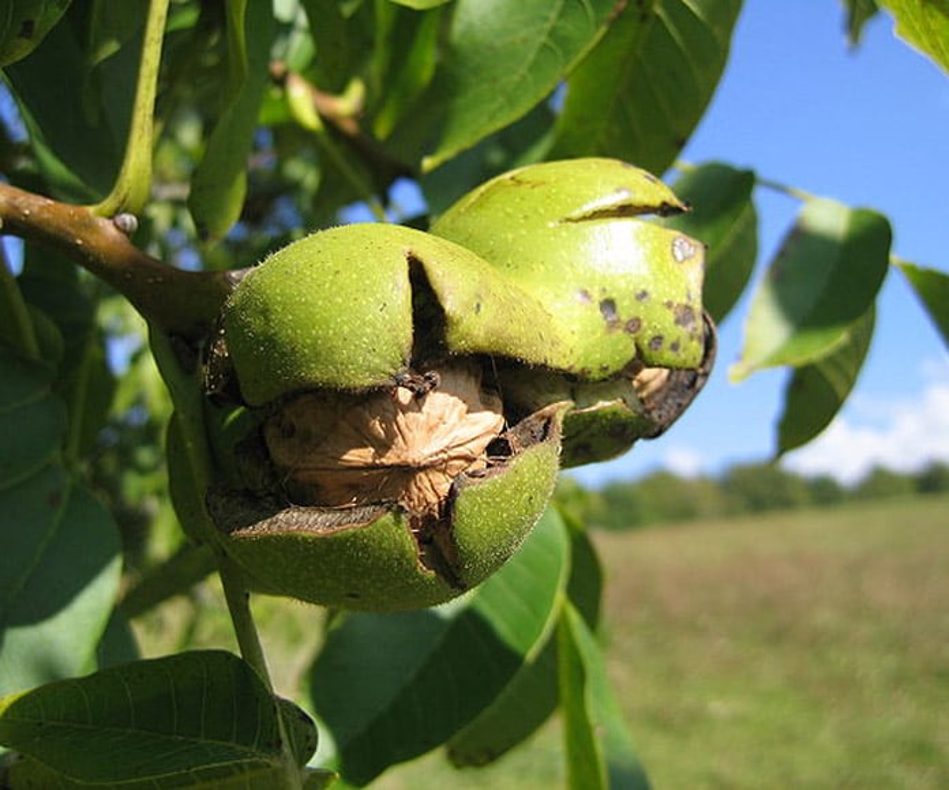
Camera distance of the split walnut husk located at x=392, y=492, in inches? Leave out the unit.
Answer:
8.8
How far from the camera would you say the broad green leaf located at x=437, y=659 is, in inches? Leave out the unit.
Answer:
12.3
In this photo, does point x=207, y=175 lie less than 5 in from the point the shot was taken from? Reply YES or NO.
Answer:
NO.
Please tell me the depth of point x=473, y=6 as seen from the camera. In inches, please. Leave out the unit.
Answer:
11.4
Looking at this photo, what's the depth of point x=457, y=643, in inches? Leave out the unit.
Answer:
12.4
i need the depth for point x=681, y=379
In inches, please. Leave out the unit.
Answer:
10.3
